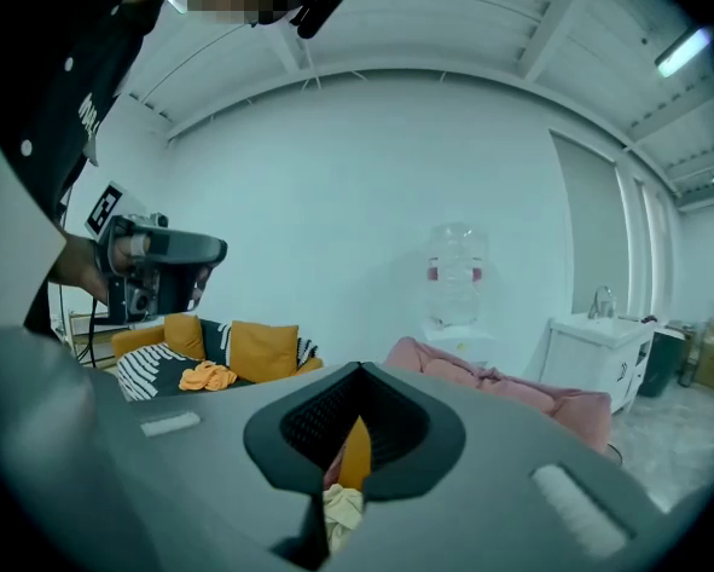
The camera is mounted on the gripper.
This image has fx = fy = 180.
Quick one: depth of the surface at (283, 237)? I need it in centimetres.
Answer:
115.3cm.
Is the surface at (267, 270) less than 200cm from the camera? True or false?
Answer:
True.
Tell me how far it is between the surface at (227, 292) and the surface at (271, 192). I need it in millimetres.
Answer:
807mm.
